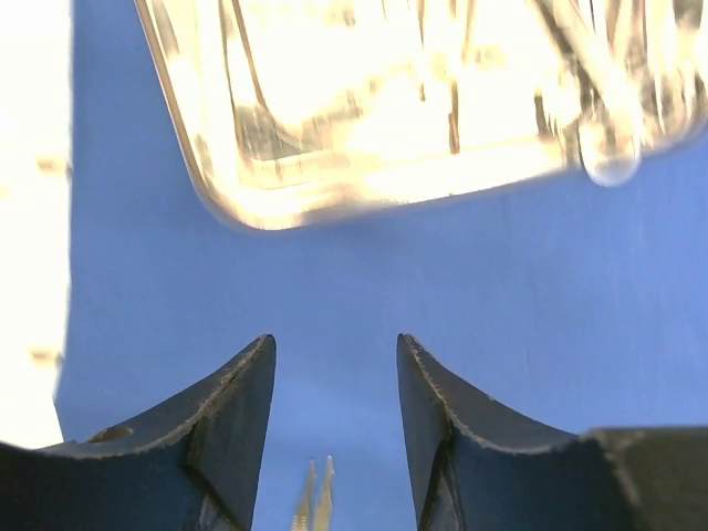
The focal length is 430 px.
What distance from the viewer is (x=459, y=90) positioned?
19.2 centimetres

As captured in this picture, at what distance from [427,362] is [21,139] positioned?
0.215 metres

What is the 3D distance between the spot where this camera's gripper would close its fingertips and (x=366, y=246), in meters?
0.075

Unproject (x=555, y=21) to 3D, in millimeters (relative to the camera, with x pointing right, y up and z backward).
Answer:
(84, 106, -183)

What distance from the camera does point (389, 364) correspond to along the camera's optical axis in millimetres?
234

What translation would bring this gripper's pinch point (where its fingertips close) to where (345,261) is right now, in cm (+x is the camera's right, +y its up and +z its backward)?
(0.0, 2.8, -6.8)

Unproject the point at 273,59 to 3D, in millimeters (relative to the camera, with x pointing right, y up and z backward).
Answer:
(-38, 92, -188)

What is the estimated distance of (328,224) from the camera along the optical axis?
21.0 centimetres

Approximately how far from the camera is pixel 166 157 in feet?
0.654

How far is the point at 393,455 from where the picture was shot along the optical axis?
9.95 inches

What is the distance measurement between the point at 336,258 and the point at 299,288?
25mm

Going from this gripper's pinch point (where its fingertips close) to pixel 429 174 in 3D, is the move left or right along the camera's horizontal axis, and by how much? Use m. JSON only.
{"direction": "right", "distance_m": 0.040}

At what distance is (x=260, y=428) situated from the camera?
0.391 ft

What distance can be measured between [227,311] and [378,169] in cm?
10.6

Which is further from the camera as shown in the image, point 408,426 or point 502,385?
point 502,385

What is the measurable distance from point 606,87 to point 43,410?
0.337 meters

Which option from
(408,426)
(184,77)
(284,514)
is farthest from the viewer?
(284,514)

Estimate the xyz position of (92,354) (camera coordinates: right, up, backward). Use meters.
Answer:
(-0.145, -0.046, -0.230)

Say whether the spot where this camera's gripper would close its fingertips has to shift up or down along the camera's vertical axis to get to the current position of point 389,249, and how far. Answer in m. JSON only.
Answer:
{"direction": "up", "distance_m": 0.034}

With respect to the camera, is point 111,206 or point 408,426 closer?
point 408,426

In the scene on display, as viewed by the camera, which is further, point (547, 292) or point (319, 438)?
point (319, 438)

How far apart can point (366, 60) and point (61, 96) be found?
5.53 inches

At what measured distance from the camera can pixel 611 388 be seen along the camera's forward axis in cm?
24.1

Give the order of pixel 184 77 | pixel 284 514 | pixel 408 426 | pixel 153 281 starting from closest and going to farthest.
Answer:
pixel 408 426 < pixel 184 77 < pixel 153 281 < pixel 284 514

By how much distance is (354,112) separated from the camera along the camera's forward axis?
0.638ft

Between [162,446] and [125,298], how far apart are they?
18.3 centimetres

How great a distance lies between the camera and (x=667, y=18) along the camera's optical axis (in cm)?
18.3
